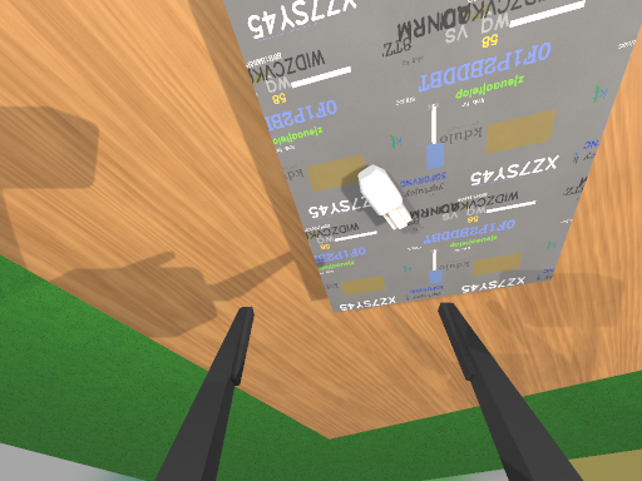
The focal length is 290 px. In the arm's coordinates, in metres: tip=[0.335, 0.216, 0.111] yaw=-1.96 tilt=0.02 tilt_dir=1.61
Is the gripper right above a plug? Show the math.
Plug: pixel (384, 196)
Going straight down, the gripper lands at: (339, 221)
Error right in the image ~ 0.022 m
Error up in the image ~ 0.025 m
Image right, in the arm's axes = (cos(yaw), sin(yaw)) = (cos(-1.96), sin(-1.96)) = (-0.379, -0.925)
Image up, in the arm's axes = (-sin(yaw), cos(yaw)) = (0.925, -0.379)
Move = error right * image right + error up * image up = 0.022 * (-0.379, -0.925) + 0.025 * (0.925, -0.379) = (0.015, -0.030) m
Goal = tip + move = (0.335, 0.216) + (0.015, -0.030) = (0.350, 0.186) m
Length of the move = sqrt(0.015**2 + (-0.030)**2) = 0.034 m
Lined up (within 0.02 m)? 0.034 >= 0.02, so no
